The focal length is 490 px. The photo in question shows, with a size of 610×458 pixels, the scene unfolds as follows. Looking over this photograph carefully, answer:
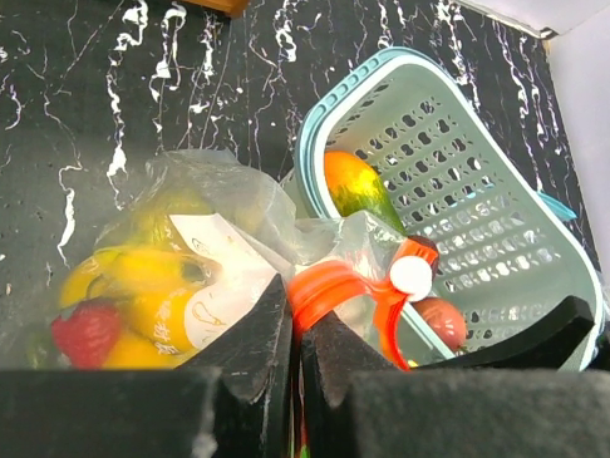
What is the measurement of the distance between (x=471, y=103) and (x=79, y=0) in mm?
523

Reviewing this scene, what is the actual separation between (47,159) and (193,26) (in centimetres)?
21.0

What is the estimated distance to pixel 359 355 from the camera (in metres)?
0.09

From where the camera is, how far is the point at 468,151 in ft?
1.45

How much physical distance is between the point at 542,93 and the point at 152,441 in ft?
3.04

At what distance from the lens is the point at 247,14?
1.791 feet

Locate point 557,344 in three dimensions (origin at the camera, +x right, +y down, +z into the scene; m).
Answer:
(0.123, 0.056, 0.238)

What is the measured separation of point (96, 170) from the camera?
1.347ft

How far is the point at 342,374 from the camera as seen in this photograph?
7.6 centimetres

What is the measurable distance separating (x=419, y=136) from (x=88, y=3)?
0.33 m

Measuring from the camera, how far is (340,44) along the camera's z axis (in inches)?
23.97

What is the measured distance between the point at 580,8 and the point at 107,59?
2.677ft

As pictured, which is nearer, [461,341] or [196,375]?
[196,375]

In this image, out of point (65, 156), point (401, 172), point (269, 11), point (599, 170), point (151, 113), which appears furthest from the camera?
point (599, 170)

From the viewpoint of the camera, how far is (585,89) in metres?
0.86

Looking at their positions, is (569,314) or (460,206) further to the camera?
(460,206)

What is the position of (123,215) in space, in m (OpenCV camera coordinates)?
(-0.145, -0.011, 0.392)

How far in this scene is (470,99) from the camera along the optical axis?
714 mm

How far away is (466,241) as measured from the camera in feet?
1.65

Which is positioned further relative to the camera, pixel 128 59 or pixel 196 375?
pixel 128 59

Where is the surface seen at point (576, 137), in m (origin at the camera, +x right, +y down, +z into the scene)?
(0.477, -0.161, 0.856)

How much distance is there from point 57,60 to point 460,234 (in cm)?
41.1

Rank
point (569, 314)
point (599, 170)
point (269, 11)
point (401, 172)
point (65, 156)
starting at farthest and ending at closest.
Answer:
point (599, 170) → point (269, 11) → point (401, 172) → point (65, 156) → point (569, 314)
